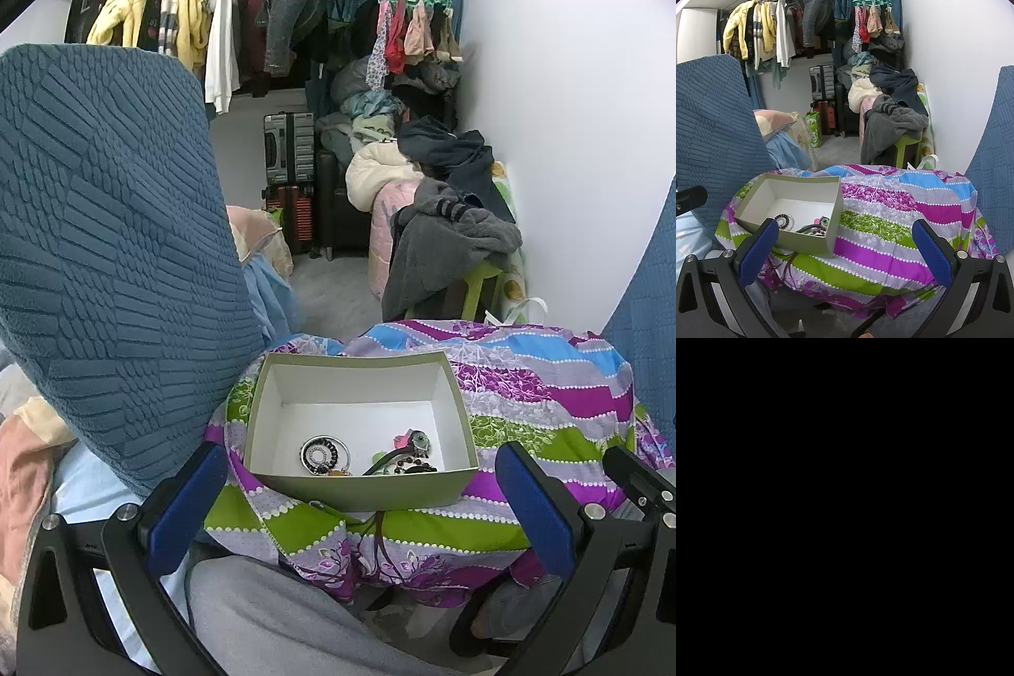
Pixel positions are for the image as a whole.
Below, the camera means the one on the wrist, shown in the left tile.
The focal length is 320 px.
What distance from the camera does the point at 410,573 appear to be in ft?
0.971

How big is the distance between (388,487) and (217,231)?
369mm

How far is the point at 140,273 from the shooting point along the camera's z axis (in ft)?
0.753

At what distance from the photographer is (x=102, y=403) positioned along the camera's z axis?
0.166m

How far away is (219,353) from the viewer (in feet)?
1.249

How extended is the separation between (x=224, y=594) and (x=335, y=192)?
1.640 meters

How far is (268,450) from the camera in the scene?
0.396 m

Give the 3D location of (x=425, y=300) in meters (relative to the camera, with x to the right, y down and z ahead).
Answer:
(0.299, -0.133, 1.067)

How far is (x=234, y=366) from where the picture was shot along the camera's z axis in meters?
0.426

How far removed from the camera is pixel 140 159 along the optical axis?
20.9cm

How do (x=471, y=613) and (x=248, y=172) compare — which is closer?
(x=471, y=613)

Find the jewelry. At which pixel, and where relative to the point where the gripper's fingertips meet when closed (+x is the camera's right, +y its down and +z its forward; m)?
(380, 465), offset (0.045, 0.128, 0.265)

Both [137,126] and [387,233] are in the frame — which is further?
[387,233]

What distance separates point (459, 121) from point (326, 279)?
3.785 ft

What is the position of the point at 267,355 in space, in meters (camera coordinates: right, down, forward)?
(-0.094, 0.023, 0.423)

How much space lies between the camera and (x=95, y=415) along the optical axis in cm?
15.8

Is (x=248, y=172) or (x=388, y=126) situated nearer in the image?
(x=388, y=126)

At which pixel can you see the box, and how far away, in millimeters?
(363, 484), 296 millimeters

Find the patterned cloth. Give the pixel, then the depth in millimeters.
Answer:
(524, 395), 488 millimeters

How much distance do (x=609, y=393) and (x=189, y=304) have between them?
694mm
